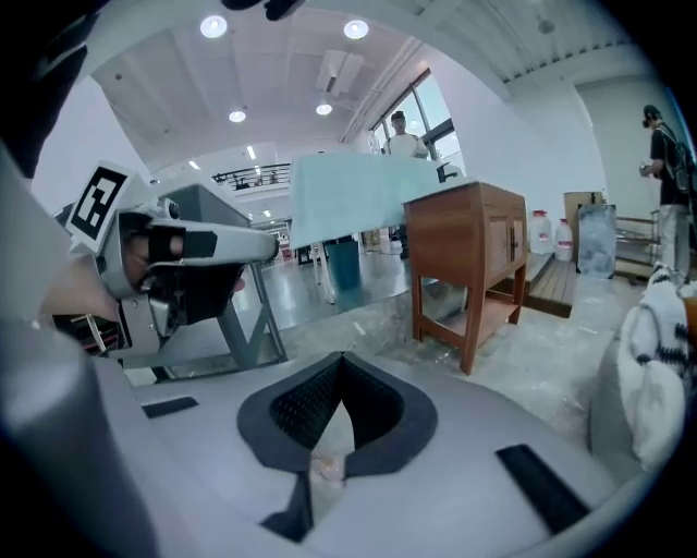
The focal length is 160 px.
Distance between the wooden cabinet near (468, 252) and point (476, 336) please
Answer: 31.8 centimeters.
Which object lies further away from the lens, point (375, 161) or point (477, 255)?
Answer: Point (375, 161).
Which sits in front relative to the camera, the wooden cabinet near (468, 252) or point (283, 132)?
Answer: The wooden cabinet near (468, 252).
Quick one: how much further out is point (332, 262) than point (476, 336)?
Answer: 53.6 centimeters.
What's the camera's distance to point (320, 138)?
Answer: 538.4 centimeters.
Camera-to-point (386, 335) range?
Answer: 82.9 centimeters.
